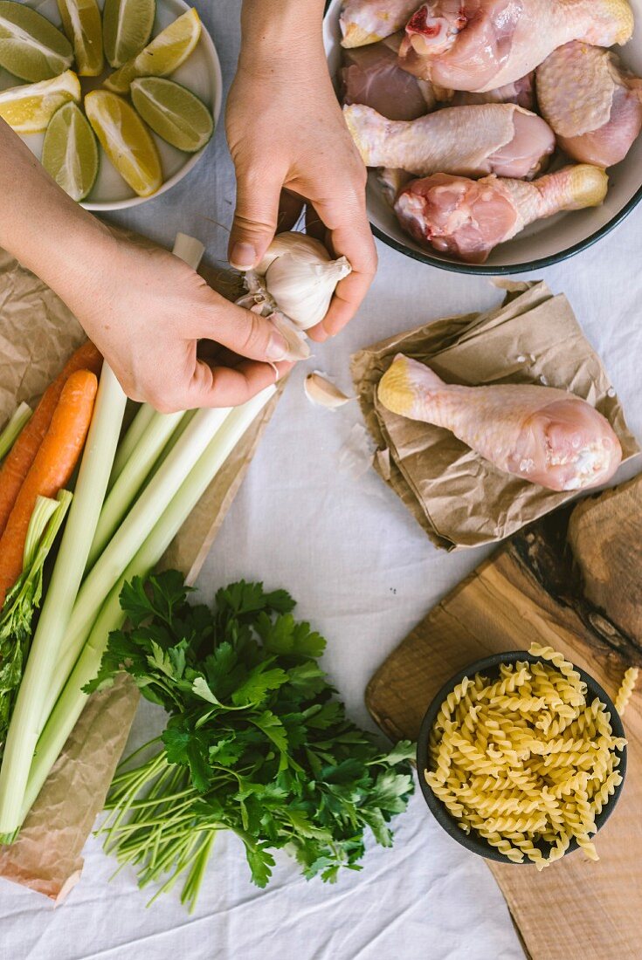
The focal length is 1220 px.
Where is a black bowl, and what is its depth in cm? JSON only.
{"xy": [424, 735], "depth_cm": 66.7}
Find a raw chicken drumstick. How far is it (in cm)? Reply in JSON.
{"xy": [510, 424], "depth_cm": 67.6}
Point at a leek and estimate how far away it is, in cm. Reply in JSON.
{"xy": [113, 602], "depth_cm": 70.4}
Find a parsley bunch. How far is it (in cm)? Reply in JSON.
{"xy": [240, 741], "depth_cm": 66.8}
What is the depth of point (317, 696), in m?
0.714
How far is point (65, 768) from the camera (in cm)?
71.5
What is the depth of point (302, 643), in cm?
70.4
